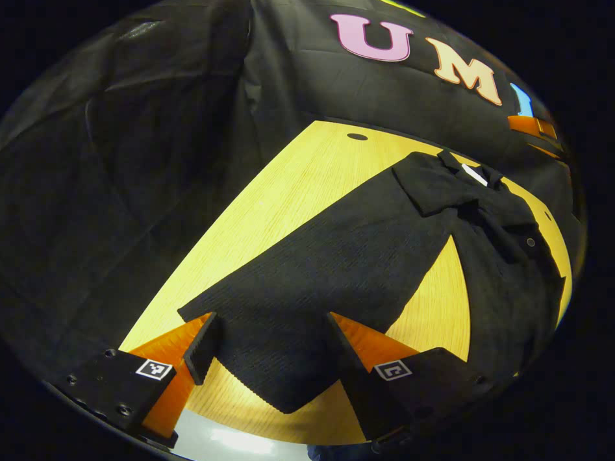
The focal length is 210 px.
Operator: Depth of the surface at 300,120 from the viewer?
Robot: Looks like 725 mm.
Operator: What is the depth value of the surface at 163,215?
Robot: It's roughly 376 mm from the lens.
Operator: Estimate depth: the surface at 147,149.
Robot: 283 mm from the camera.
